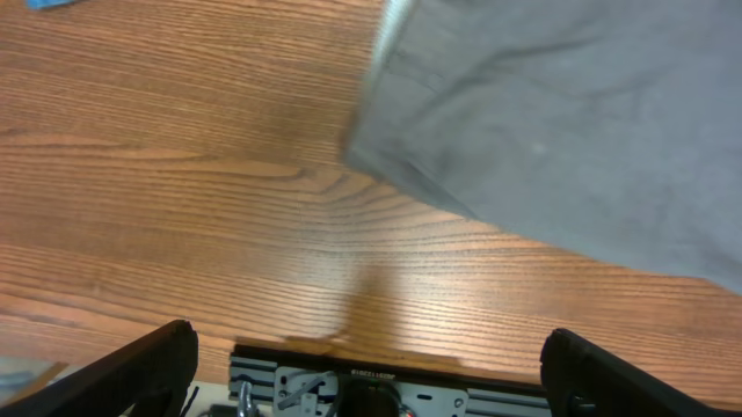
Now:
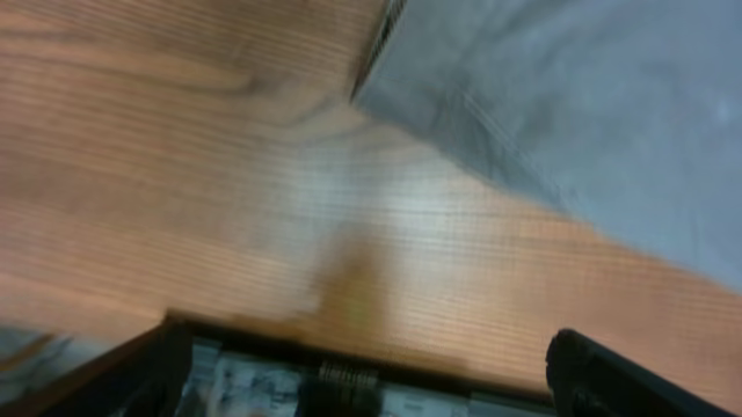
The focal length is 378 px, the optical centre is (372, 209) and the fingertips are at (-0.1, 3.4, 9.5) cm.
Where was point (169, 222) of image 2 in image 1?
[246, 266]
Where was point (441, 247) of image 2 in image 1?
[432, 264]
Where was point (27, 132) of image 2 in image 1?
[168, 214]
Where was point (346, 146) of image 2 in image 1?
[357, 201]
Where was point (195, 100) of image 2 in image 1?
[268, 184]
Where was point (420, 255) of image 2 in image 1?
[417, 271]
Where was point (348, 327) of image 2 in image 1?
[369, 337]
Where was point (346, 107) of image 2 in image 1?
[355, 177]
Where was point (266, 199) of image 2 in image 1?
[308, 242]
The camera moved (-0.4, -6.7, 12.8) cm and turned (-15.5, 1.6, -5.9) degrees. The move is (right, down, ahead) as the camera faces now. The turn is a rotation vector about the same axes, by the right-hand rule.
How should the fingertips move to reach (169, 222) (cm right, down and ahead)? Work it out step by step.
In image 1: (246, 266)
Lens distortion: small
With the camera's turn undone = (246, 266) rotated by (15.5, -1.6, 5.9) degrees = (234, 149)
Shift in y = 149 − 222 = -73 px
Pixels from centre = 149 − 209 = -60 px
Depth = (focal length × move down − pixels from centre × move ahead) / shift = (378 × (-6.7) − (-60) × 12.8) / (-73) = (-2532.6 − (-768)) / (-73) = -1764.6 / (-73) = 24.2 cm
Right of the camera = (x − centre x) × depth / focal length = (169 − 372) × 24.2 / 378 = -13.0 cm
Down from the camera = (y − centre y) × depth / focal length = (222 − 209) × 24.2 / 378 = 0.8 cm
From the fingertips = (right, down, depth) − fingertips = (-13.0, 0.8, 24.2) − (-0.1, 3.4, 9.5) = (-12.9, -2.6, 14.7) cm
Between the fingers? no
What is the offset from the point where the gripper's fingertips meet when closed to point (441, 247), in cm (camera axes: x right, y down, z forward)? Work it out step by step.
In image 1: (432, 264)
Lens distortion: small
With the camera's turn undone = (432, 264) rotated by (15.5, -1.6, 5.9) degrees = (420, 167)
Shift in y = 167 − 247 = -80 px
Pixels from centre = 167 − 209 = -42 px
Depth = (focal length × move down − pixels from centre × move ahead) / shift = (378 × (-6.7) − (-42) × 12.8) / (-80) = (-2532.6 − (-537.6)) / (-80) = -1995 / (-80) = 24.9 cm
Right of the camera = (x − centre x) × depth / focal length = (441 − 372) × 24.9 / 378 = 4.5 cm
Down from the camera = (y − centre y) × depth / focal length = (247 − 209) × 24.9 / 378 = 2.5 cm
From the fingertips = (right, down, depth) − fingertips = (4.5, 2.5, 24.9) − (-0.1, 3.4, 9.5) = (4.6, -0.9, 15.4) cm
Between the fingers? no
